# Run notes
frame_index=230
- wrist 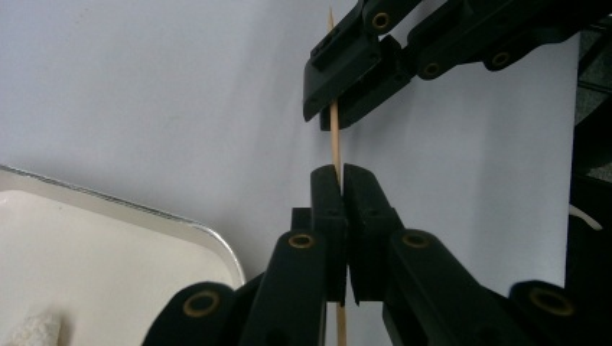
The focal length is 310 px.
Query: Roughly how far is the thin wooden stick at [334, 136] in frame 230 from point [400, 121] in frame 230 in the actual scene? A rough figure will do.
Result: I'd say 2 inches.
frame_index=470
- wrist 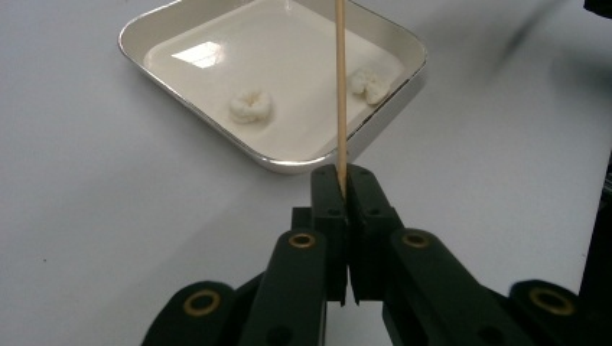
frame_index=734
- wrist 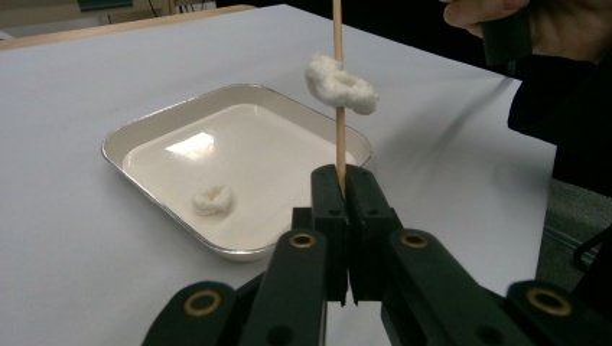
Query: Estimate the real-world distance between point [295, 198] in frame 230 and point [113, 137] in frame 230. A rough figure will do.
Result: Roughly 4 inches in a straight line.
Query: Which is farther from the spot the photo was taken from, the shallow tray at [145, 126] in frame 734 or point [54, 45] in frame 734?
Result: Point [54, 45] in frame 734 sits farther back.
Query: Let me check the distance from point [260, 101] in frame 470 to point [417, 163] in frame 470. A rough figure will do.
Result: About 4 inches, straight-line.
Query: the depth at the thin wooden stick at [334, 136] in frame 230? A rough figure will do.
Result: Its depth is about 5 inches.
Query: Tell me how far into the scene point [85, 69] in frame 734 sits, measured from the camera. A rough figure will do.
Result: Point [85, 69] in frame 734 sits about 13 inches away.
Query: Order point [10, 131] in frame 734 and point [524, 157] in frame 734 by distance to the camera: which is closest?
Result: Point [10, 131] in frame 734, by the look of it.
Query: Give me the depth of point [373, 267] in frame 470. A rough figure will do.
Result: Around 3 inches.
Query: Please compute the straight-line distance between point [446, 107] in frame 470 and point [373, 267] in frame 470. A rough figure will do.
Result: 7 inches
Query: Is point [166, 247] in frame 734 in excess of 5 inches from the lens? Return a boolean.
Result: true
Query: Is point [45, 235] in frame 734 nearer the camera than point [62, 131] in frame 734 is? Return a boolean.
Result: true
